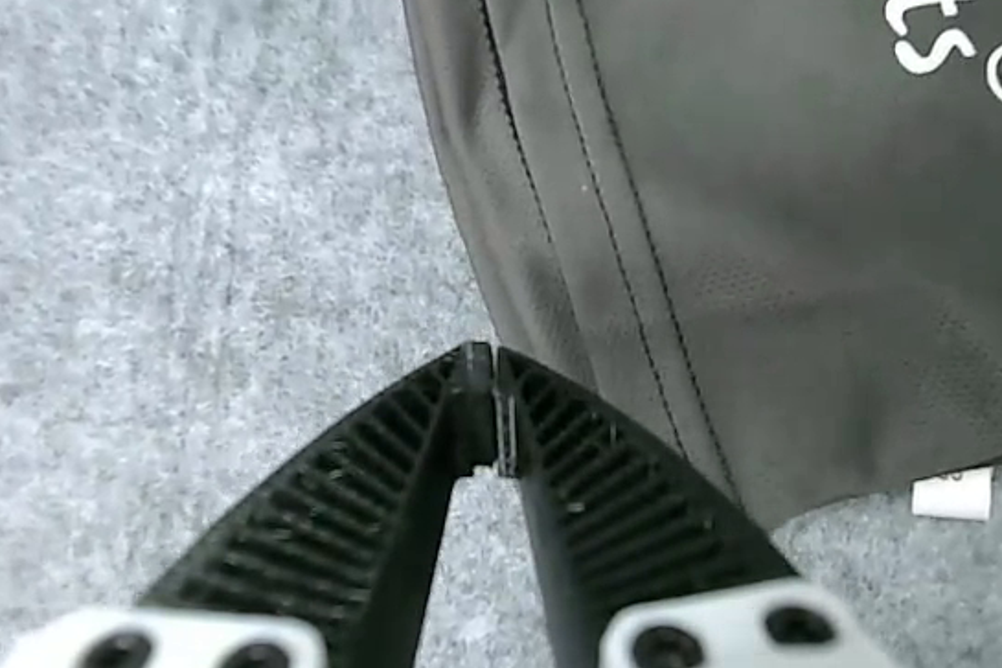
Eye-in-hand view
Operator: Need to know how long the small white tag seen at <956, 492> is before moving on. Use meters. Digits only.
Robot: 0.014
